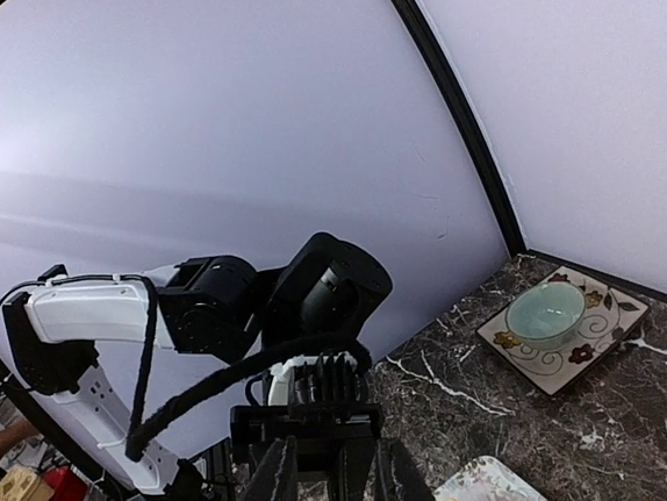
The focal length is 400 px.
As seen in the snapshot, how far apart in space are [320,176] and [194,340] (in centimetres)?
43.6

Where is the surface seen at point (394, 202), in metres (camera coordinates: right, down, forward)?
(0.111, -0.087, 0.719)

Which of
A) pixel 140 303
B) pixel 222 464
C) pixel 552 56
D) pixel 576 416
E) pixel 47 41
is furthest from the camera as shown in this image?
pixel 222 464

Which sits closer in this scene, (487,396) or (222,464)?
(487,396)

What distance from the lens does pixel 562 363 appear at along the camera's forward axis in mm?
465

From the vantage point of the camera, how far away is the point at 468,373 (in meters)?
0.565

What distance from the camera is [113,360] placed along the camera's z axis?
2.060ft

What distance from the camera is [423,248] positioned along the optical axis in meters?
0.754

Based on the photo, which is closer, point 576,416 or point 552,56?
point 576,416

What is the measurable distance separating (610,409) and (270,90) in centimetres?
67.7

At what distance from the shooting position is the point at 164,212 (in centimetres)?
60.8

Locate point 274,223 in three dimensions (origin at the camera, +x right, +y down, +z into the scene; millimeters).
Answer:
(-99, -45, 664)

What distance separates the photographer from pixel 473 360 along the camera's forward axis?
58.3cm

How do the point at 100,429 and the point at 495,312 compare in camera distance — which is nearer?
the point at 100,429

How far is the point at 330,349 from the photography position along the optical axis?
0.183 metres

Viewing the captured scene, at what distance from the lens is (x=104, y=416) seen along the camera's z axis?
39.3cm

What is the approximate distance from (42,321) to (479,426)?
0.534m

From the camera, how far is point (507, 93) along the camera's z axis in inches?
23.03

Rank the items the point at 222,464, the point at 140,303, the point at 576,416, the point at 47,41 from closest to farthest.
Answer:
1. the point at 140,303
2. the point at 576,416
3. the point at 47,41
4. the point at 222,464

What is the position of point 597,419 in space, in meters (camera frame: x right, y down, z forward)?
(0.316, 0.200, 0.374)

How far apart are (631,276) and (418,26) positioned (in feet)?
1.881

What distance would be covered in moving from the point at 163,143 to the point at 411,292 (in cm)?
52.7

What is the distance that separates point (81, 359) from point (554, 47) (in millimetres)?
717
